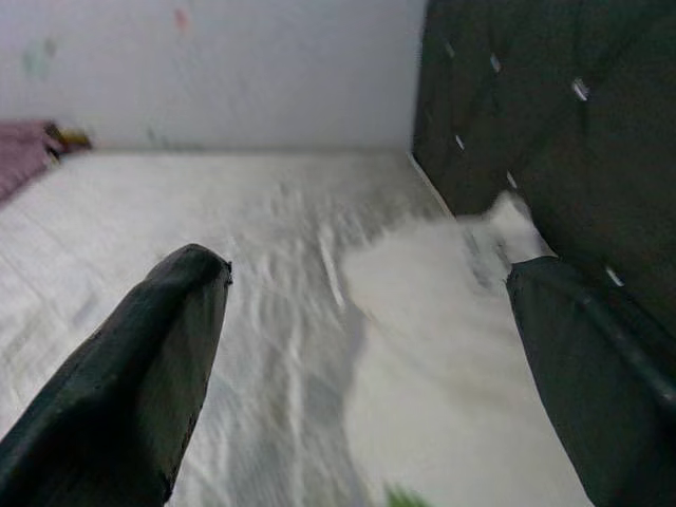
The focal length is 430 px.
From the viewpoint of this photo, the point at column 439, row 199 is 111.7 cm away.
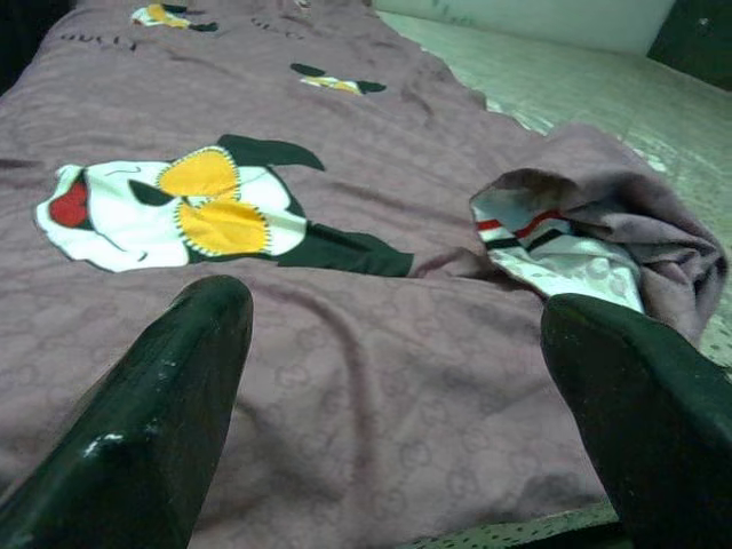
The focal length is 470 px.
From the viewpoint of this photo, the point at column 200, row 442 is 7.3 cm away.
